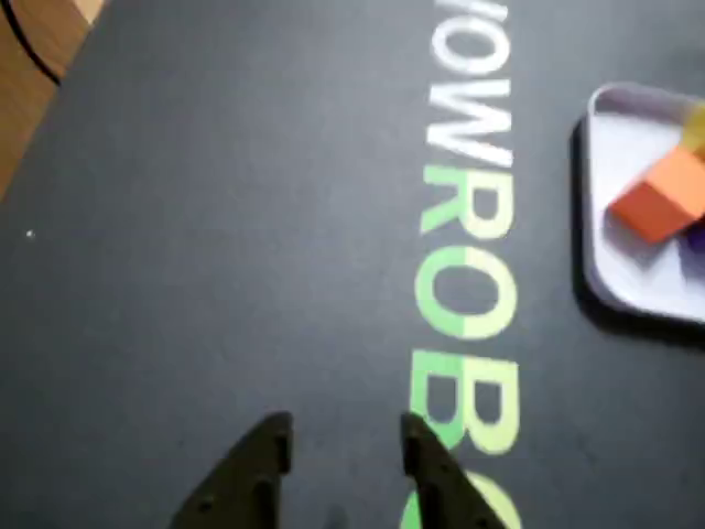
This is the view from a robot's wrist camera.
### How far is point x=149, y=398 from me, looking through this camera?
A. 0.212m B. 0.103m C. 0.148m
C. 0.148m

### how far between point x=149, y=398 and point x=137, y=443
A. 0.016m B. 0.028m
A. 0.016m

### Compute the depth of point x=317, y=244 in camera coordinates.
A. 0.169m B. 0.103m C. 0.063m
A. 0.169m

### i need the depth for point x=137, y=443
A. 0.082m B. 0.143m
B. 0.143m

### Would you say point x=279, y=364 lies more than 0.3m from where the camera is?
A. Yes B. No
B. No

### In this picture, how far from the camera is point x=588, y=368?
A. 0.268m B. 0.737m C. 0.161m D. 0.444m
C. 0.161m

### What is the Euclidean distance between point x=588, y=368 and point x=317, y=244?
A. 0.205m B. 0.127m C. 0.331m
B. 0.127m

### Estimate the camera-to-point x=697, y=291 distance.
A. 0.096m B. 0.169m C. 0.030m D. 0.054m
B. 0.169m

